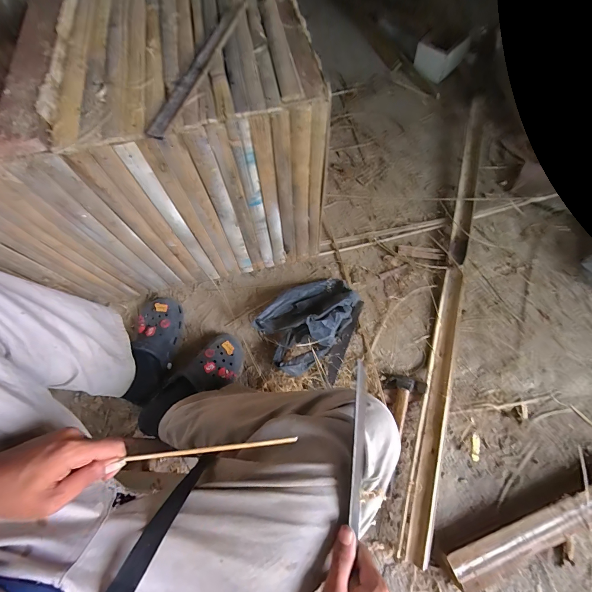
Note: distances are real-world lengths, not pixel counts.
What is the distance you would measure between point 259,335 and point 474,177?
777 mm

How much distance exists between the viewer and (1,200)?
0.400 meters

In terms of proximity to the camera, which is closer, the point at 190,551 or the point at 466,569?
the point at 190,551

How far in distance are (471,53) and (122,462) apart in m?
1.544

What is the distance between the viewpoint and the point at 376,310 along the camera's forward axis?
0.722 meters

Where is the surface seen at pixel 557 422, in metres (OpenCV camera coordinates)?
(0.586, 0.285, 0.644)

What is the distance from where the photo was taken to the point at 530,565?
0.561 metres

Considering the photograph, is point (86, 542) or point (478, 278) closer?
point (86, 542)

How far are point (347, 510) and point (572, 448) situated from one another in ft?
2.067

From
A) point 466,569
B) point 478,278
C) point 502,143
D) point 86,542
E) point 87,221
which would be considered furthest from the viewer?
point 502,143

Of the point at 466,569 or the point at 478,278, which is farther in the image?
the point at 478,278

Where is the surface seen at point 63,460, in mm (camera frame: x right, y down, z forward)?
(-227, 161, 281)

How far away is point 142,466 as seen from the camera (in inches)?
18.64

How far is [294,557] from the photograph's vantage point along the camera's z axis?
308 mm

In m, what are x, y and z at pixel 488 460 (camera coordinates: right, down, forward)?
(0.417, 0.357, 0.623)

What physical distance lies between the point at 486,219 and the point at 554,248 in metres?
0.186

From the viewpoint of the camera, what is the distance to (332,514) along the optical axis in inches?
12.58

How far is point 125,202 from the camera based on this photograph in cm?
44.2

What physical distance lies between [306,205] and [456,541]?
27.59 inches

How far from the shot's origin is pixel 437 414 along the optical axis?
0.625 m

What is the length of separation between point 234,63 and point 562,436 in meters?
0.957

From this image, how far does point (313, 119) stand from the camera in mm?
387

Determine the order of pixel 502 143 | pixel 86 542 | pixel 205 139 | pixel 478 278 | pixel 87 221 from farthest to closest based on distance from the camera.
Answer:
pixel 502 143, pixel 478 278, pixel 87 221, pixel 205 139, pixel 86 542
